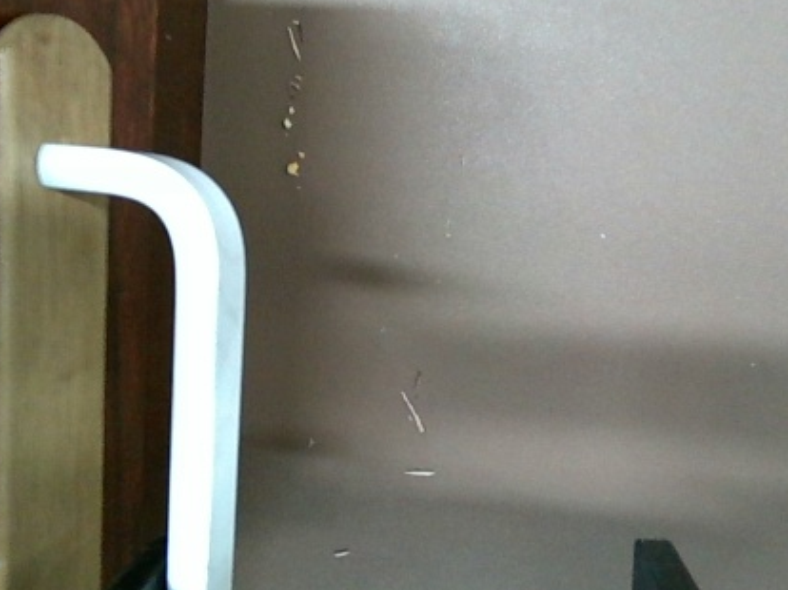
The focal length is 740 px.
required TCP move to reach the handle near column 202, row 419: left 35 mm, up 41 mm and back 34 mm
